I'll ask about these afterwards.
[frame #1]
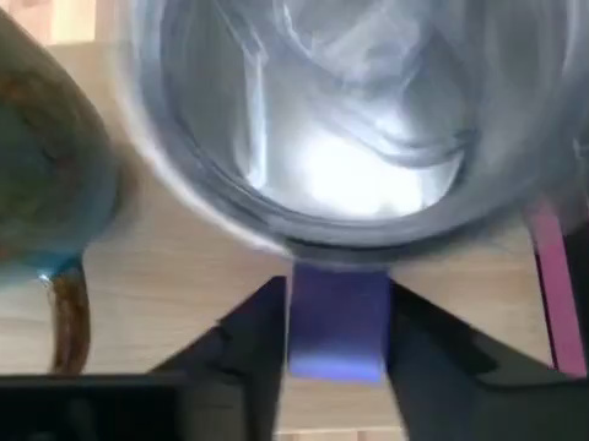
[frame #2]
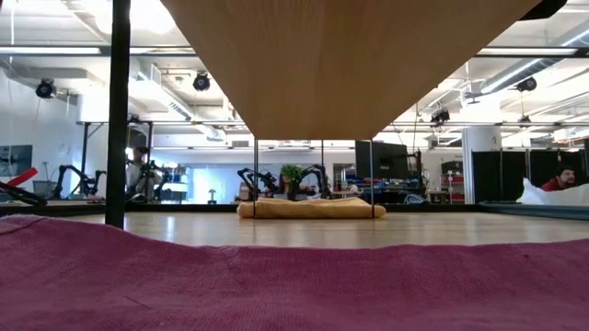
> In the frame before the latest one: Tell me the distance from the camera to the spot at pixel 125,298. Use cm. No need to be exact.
It's 22 centimeters away.
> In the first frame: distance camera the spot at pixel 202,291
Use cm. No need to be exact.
22 centimeters or so.
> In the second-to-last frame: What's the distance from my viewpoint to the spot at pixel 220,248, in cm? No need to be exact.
That's 22 centimeters.
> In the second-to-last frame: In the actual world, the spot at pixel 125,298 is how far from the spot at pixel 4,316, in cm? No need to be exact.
I get 6 centimeters.
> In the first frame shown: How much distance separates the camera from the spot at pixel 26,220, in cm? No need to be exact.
It's 12 centimeters away.
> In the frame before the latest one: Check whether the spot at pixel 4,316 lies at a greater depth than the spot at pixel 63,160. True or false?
True.
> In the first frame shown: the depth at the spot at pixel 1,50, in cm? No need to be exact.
Maybe 11 centimeters.
